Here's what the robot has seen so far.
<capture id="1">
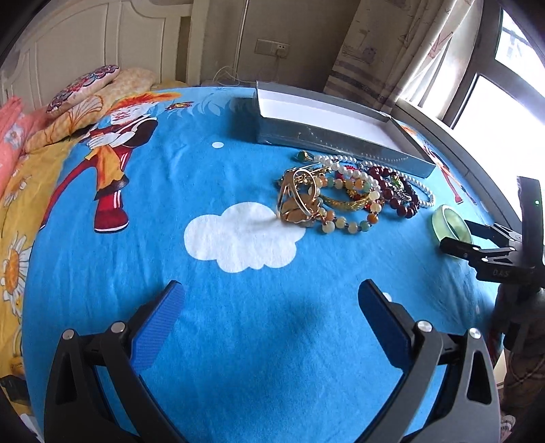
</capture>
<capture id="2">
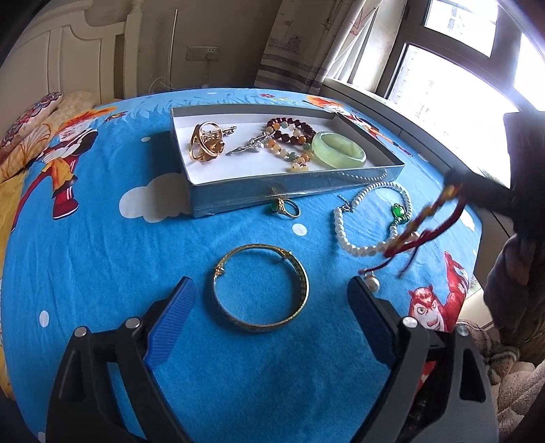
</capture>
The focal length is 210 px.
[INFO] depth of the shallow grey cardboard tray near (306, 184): 7.3 in
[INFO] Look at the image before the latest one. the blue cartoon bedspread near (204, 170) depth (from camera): 7.2 in
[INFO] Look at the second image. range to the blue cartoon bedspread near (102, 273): 4.1 in
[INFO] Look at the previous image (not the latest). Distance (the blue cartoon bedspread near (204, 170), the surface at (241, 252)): 3.5 in
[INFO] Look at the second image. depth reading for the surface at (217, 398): 3.1 in
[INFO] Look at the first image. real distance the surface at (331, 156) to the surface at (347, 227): 3.9 in
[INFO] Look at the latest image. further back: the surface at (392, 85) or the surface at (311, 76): the surface at (392, 85)
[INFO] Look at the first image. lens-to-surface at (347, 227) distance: 6.7 in
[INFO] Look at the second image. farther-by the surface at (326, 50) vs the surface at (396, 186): 11.8 in
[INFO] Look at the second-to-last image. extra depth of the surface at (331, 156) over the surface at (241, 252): 3.5 in
